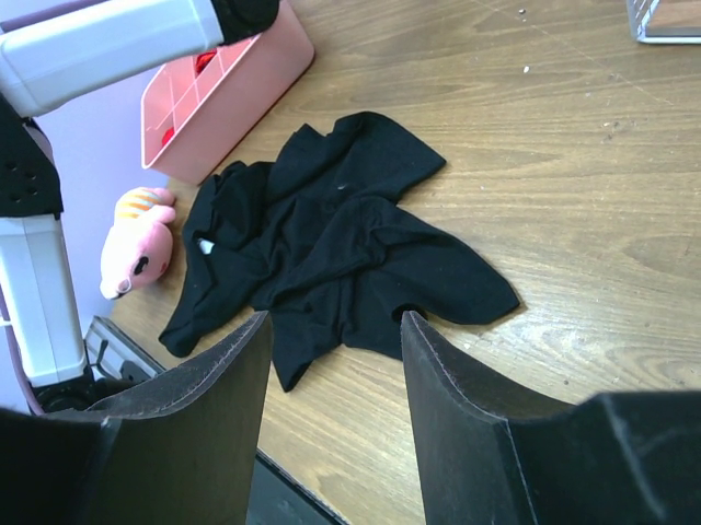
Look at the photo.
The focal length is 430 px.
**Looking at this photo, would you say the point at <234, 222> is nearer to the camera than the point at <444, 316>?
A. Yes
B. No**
B

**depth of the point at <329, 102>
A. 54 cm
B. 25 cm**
A

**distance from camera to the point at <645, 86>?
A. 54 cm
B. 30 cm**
B

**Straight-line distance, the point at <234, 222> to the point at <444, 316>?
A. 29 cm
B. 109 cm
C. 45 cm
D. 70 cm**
A

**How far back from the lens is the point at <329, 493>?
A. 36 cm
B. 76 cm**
A

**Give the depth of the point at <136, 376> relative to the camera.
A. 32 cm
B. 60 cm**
B

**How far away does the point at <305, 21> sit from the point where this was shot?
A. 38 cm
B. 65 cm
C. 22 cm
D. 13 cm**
B

